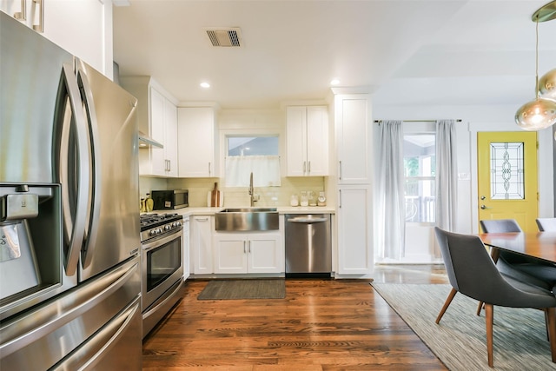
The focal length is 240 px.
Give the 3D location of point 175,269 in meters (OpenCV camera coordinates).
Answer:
(-1.09, 0.90, 2.60)

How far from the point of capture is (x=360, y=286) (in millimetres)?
3098

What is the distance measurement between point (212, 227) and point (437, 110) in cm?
408

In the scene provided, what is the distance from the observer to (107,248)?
1137 mm

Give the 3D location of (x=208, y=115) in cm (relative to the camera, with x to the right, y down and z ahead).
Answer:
(-104, -103, 363)

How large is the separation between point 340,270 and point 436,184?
87.9 inches

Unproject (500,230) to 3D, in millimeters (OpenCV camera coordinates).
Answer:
(2439, 494, 2678)

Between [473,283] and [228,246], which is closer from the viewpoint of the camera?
[473,283]

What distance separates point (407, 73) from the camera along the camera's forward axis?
2.94m

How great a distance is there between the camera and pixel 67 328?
0.89 m

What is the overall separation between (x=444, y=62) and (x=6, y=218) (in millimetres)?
3782

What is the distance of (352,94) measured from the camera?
3.22 m

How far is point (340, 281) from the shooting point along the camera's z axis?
326cm

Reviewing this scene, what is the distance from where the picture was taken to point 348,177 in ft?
10.7

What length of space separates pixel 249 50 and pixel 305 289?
2.67m

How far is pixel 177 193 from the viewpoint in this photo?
3486 millimetres

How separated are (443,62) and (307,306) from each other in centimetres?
315

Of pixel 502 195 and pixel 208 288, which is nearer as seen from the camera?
pixel 208 288

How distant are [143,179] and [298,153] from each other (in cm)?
216

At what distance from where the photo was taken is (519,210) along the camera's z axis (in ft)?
13.2

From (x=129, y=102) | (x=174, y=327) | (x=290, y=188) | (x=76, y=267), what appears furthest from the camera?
(x=290, y=188)

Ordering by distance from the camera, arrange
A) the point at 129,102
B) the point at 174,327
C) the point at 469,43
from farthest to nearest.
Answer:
the point at 469,43 > the point at 174,327 > the point at 129,102
